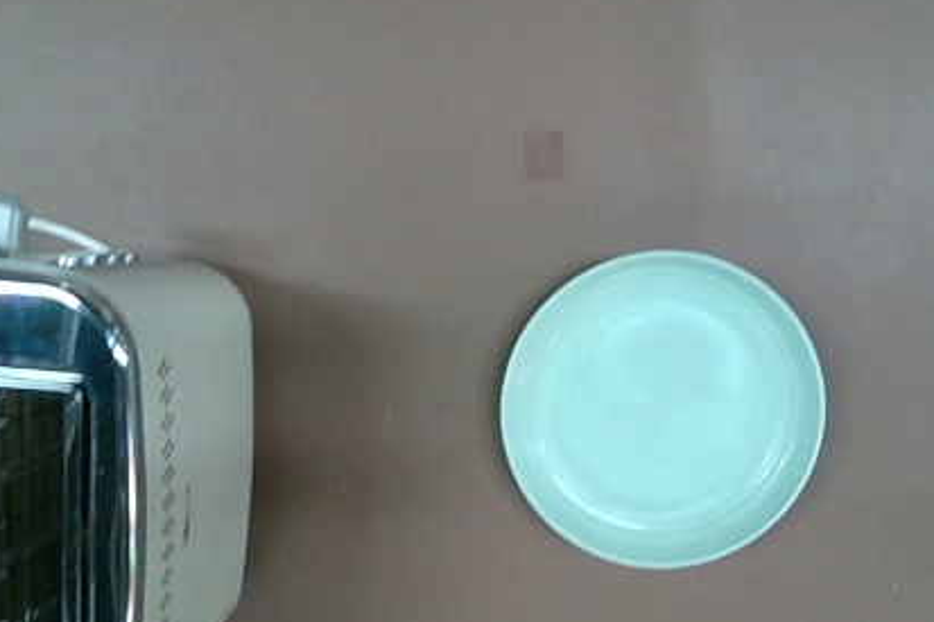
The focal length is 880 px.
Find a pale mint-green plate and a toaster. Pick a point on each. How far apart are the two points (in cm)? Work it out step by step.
Pale mint-green plate: pixel (663, 399), depth ≈ 55.5 cm
Toaster: pixel (35, 543), depth ≈ 43.2 cm
Gap across the image ≈ 34.1 cm
Depth gap = 55.5 - 43.2 = 12.3 cm
Distance = √(gap across the image² + depth gap²) = √(34.1² + 12.3²) = 36.3 cm
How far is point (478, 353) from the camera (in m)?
0.56
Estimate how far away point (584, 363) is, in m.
0.55
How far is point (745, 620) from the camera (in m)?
0.58
